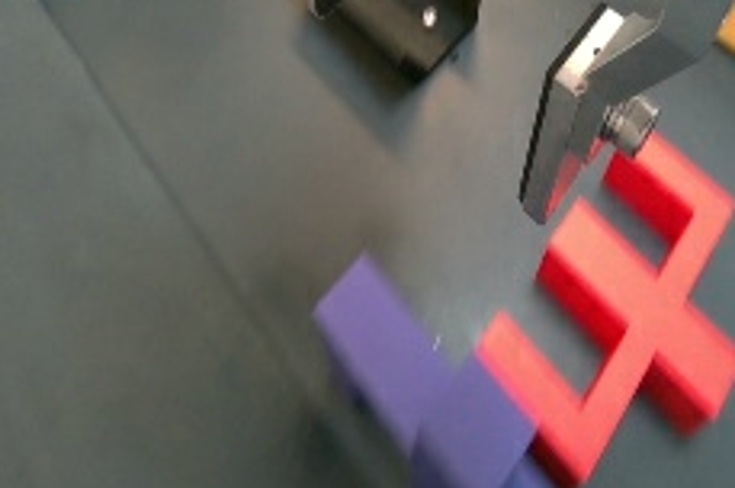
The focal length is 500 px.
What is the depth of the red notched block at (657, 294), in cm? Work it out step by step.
Physical size ≈ 16.0 cm
Edges: (537, 440), (734, 203)
Size in the image = sqrt((734 - 537)^2 + (440 - 203)^2) = 308 px
Depth = focal length * physical size / size in the image = 500 * 16.0 / 308 = 26.0 cm
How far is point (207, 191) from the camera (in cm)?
32.7
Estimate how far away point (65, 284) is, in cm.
22.7
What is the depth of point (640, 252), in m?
0.310
